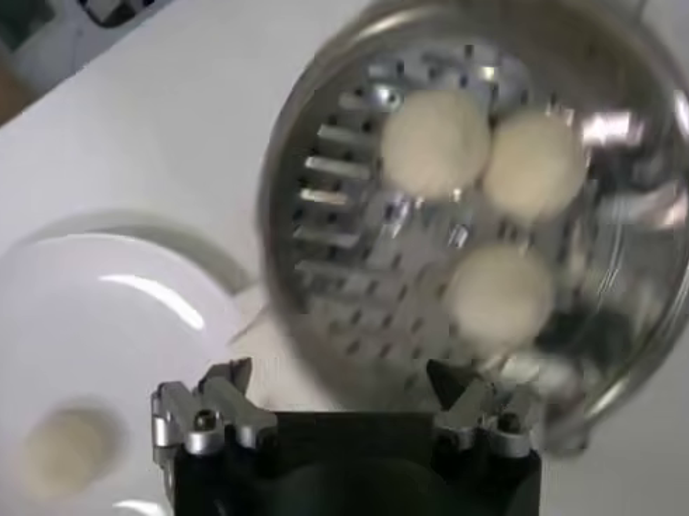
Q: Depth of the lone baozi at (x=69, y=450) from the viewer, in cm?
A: 42.3 cm
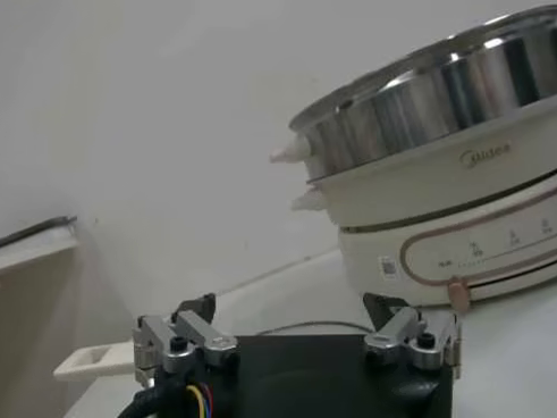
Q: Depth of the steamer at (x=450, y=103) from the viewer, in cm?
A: 29.6 cm
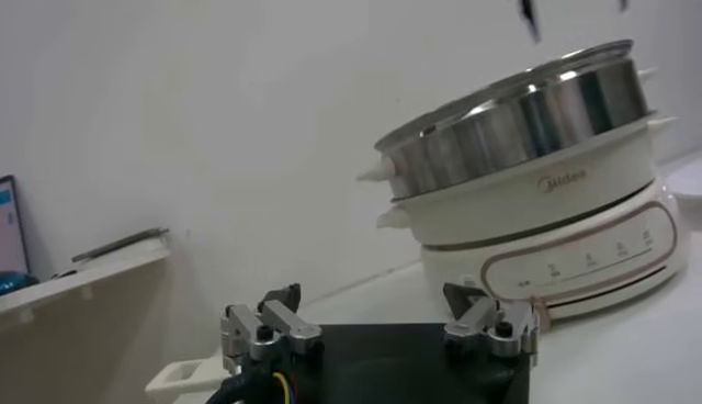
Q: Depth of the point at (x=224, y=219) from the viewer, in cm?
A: 74.3 cm
